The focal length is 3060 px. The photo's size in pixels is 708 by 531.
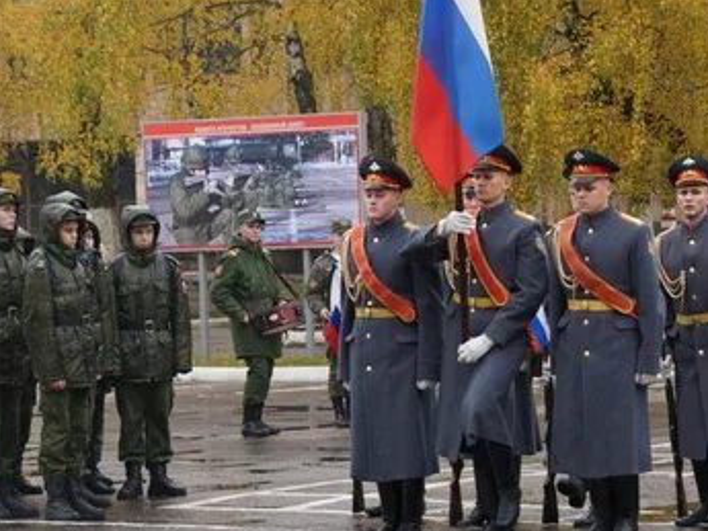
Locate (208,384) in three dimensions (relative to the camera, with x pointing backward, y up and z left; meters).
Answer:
(-35.40, -1.37, 1.68)

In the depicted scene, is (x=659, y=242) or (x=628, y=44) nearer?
(x=659, y=242)

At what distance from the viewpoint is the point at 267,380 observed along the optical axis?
2565 cm

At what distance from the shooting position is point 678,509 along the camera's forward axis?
16794mm

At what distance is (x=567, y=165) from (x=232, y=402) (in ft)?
51.1

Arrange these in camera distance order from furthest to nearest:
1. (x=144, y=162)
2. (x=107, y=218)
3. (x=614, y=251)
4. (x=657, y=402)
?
(x=107, y=218) > (x=144, y=162) > (x=657, y=402) > (x=614, y=251)

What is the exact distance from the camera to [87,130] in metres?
51.5

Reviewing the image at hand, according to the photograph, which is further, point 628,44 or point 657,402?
point 628,44

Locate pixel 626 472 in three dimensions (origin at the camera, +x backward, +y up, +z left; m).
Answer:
(-15.25, -1.04, -1.36)

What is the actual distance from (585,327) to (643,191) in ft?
84.3

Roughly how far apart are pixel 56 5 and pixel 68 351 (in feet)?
95.3

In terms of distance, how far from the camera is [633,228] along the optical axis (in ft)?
50.7

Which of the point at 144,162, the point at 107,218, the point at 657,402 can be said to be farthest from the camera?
the point at 107,218

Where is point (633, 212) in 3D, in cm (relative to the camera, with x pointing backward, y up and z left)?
(-4504, 79, -411)

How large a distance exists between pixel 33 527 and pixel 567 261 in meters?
3.96

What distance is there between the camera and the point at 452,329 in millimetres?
15840

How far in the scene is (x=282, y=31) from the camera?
147ft

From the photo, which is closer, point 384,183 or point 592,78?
point 384,183

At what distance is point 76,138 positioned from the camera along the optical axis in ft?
168

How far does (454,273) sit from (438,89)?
138 cm

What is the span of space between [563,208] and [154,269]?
2891cm

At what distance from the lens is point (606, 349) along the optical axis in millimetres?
15440

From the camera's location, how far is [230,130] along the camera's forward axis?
3763 centimetres
